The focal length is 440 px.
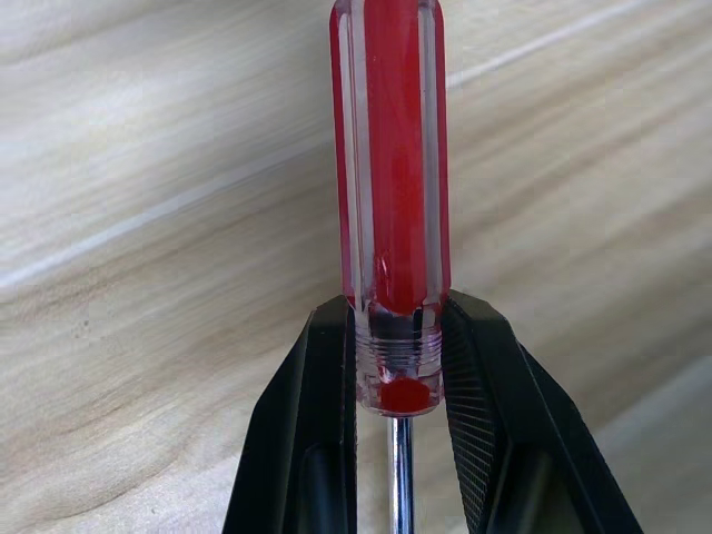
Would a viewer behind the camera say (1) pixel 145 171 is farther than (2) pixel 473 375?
Yes

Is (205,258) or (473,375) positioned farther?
(205,258)

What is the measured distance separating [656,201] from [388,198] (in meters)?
0.142

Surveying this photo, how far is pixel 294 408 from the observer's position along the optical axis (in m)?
0.066

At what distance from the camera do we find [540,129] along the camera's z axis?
0.167 metres

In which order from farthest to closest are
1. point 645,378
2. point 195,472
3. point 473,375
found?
point 645,378, point 195,472, point 473,375

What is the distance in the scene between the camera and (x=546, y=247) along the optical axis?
0.528 ft

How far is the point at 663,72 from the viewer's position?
0.590 feet

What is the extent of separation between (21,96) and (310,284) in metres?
0.114

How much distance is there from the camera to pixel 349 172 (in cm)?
8.8

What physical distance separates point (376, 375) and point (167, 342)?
77mm

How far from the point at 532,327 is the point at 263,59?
13.6 centimetres

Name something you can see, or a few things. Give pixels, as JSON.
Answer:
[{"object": "clear red handle", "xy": [392, 167]}]

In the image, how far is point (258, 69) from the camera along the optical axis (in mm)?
155

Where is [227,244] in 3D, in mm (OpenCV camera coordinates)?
(-42, -8, 146)

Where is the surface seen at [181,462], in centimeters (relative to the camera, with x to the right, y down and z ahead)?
(-5.3, 5.9, 13.3)

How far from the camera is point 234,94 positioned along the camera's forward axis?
0.153m

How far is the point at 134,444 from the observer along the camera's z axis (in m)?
0.132
